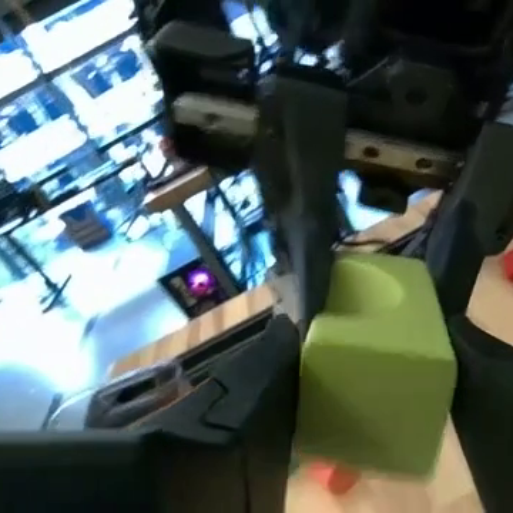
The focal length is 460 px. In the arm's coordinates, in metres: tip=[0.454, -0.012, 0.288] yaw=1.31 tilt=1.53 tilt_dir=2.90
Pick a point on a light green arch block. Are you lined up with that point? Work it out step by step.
Light green arch block: pixel (381, 355)
Where the gripper would land, going straight down: (369, 341)
Offset right in the picture ≈ 0.004 m
Offset up in the picture ≈ -0.020 m
Picture right, in the arm's axes = (cos(yaw), sin(yaw)) = (cos(1.31), sin(1.31)) = (0.258, 0.966)
Picture up, in the arm's axes = (-sin(yaw), cos(yaw)) = (-0.966, 0.258)
Move = offset right × picture right + offset up × picture up = 0.004 × (0.258, 0.966) + (-0.020) × (-0.966, 0.258) = (0.020, -0.001) m
Goal = tip + move = (0.454, -0.012) + (0.020, -0.001) = (0.474, -0.013) m
Length of the move = √(0.020² + (-0.001)²) = 0.02002 m
Lined up (within 0.02 m)? 0.02002 ≥ 0.02, so no
